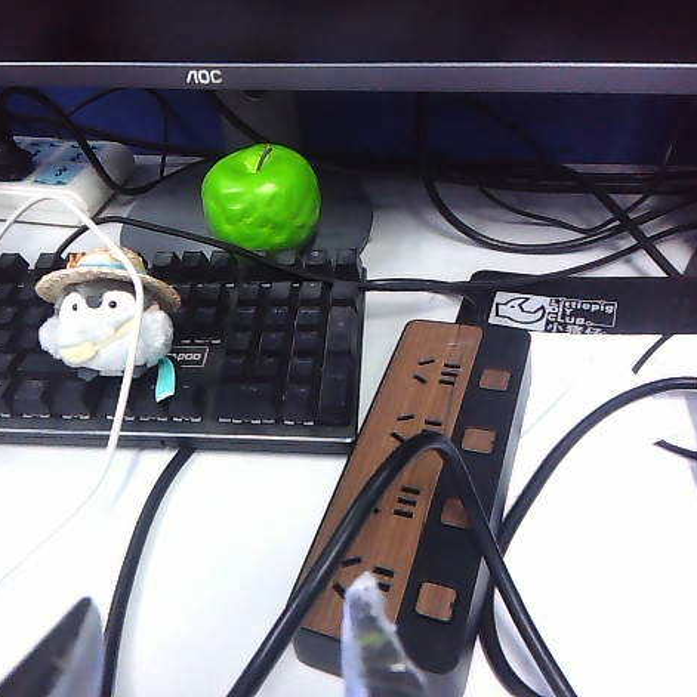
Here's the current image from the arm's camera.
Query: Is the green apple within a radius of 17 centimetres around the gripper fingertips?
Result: nope
